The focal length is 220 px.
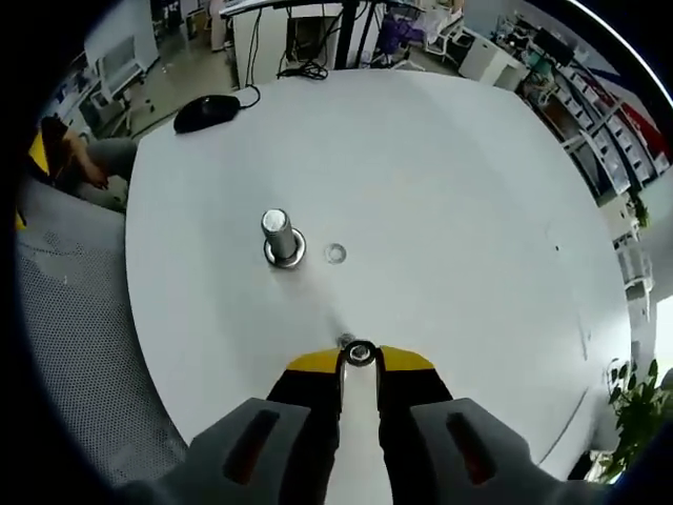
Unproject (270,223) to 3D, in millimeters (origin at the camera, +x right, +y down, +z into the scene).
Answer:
(-49, -16, 133)

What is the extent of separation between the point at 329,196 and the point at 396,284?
0.112 metres

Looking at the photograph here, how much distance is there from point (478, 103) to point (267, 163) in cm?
51.8

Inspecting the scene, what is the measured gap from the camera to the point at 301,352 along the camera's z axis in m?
0.170

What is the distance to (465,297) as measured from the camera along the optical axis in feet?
0.688

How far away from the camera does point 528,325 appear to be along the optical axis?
0.210m

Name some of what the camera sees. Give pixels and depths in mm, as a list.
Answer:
- washer [361,354]: 118 mm
- stud [279,236]: 140 mm

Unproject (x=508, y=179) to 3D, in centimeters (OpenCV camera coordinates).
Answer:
(27.7, -11.9, 29.5)

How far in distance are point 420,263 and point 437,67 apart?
3.212 m

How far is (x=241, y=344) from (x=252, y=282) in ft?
0.190

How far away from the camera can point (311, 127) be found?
0.259 meters

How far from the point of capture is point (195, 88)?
117.6cm

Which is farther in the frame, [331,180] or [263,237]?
[331,180]

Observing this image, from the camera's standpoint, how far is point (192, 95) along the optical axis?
46.49 inches

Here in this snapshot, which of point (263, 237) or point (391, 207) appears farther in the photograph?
point (391, 207)

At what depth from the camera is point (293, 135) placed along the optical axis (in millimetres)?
250

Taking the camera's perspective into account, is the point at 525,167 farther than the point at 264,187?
Yes

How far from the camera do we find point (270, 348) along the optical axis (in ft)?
0.549
